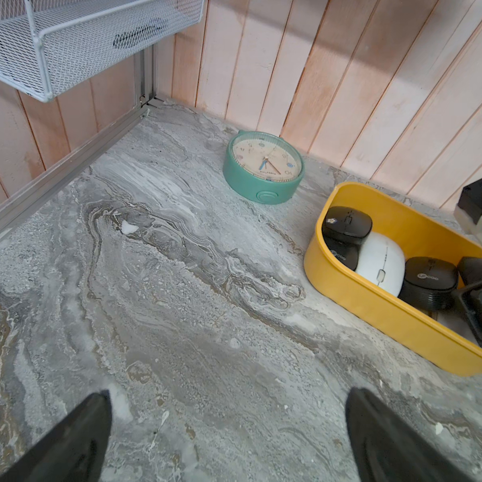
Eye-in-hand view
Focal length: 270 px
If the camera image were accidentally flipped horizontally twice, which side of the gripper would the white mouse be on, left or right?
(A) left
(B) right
B
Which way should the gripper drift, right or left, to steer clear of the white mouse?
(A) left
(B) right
A
